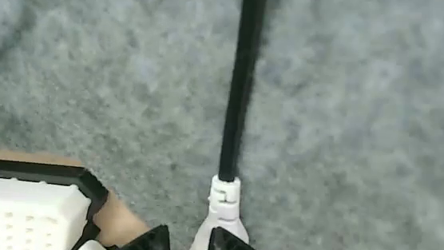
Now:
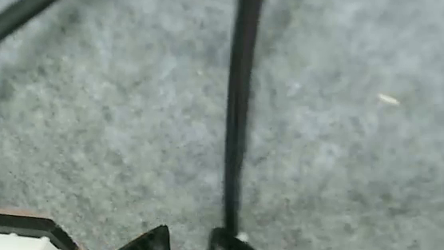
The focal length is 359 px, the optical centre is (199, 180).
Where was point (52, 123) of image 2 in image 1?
[76, 54]
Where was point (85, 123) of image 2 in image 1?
[110, 51]
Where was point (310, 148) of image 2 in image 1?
[358, 66]
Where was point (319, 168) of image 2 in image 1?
[368, 92]
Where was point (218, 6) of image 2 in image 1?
out of view
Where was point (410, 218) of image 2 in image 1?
out of view
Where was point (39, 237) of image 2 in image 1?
[68, 185]
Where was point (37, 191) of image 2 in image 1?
[64, 133]
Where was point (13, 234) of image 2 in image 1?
[42, 182]
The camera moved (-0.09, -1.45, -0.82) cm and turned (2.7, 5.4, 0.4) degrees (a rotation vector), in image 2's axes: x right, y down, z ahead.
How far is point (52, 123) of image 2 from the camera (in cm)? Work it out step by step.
Same point in image 1: (76, 54)
Lens distortion: small
Without the rotation = (76, 54) rotated by (-2.7, -5.4, -0.4) degrees = (38, 69)
Shift in y = 69 - 123 = -54 px
Pixels from centre = 69 - 180 = -111 px
Depth = (focal length * move down - pixels from centre * move ahead) / shift = (359 * (-1.45) - (-111) * (-0.82)) / (-54) = (-520.55 - 91.02) / (-54) = -611.57 / (-54) = 11.3 cm
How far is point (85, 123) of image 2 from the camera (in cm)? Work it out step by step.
Same point in image 1: (110, 51)
Lens distortion: small
Without the rotation = (110, 51) rotated by (-2.7, -5.4, -0.4) degrees = (74, 67)
Shift in y = 67 - 123 = -56 px
Pixels from centre = 67 - 180 = -113 px
Depth = (focal length * move down - pixels from centre * move ahead) / shift = (359 * (-1.45) - (-113) * (-0.82)) / (-56) = (-520.55 - 92.66) / (-56) = -613.21 / (-56) = 11.0 cm
